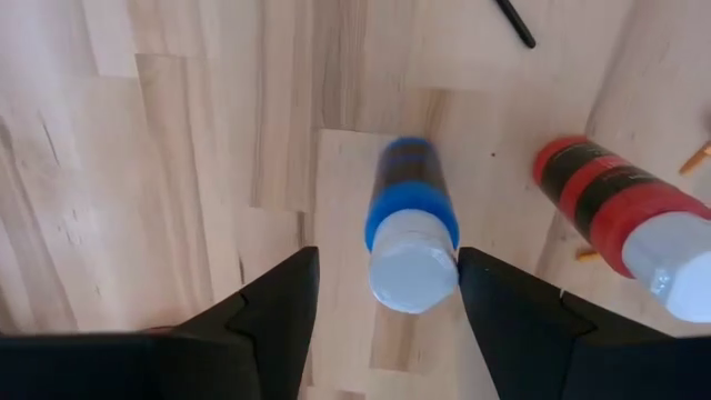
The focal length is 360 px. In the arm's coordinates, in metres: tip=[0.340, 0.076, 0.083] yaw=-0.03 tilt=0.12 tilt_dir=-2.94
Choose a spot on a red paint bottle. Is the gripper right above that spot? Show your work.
Red paint bottle: at (617, 211)
Spot straight below the gripper: (391, 266)
Gap right in the image ≈ 0.077 m
Gap up in the image ≈ 0.009 m
Image right, in the arm's axes = (cos(yaw), sin(yaw)) = (cos(-0.03), sin(-0.03)) = (1.000, -0.030)
Image up, in the arm's axes = (-sin(yaw), cos(yaw)) = (0.030, 1.000)
Move = gap right · image right + gap up · image up = 0.077 · (1.000, -0.030) + 0.009 · (0.030, 1.000) = (0.077, 0.007) m
New position = tip + move = (0.340, 0.076) + (0.077, 0.007) = (0.417, 0.083) m
Length of the move = √(0.077² + 0.007²) = 0.077 m
Lined up (within 0.02 m)? 0.077 ≥ 0.02, so no
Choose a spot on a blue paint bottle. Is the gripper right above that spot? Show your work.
Blue paint bottle: at (410, 223)
Spot straight below the gripper: (391, 266)
Gap right in the image ≈ 0.005 m
Gap up in the image ≈ 0.012 m
Image right, in the arm's axes = (cos(yaw), sin(yaw)) = (cos(-0.03), sin(-0.03)) = (1.000, -0.030)
Image up, in the arm's axes = (-sin(yaw), cos(yaw)) = (0.030, 1.000)
Move = gap right · image right + gap up · image up = 0.005 · (1.000, -0.030) + 0.012 · (0.030, 1.000) = (0.005, 0.012) m
New position = tip + move = (0.340, 0.076) + (0.005, 0.012) = (0.345, 0.088) m
Length of the move = √(0.005² + 0.012²) = 0.013 m
Lined up (within 0.02 m)? 0.013 < 0.02, so yes
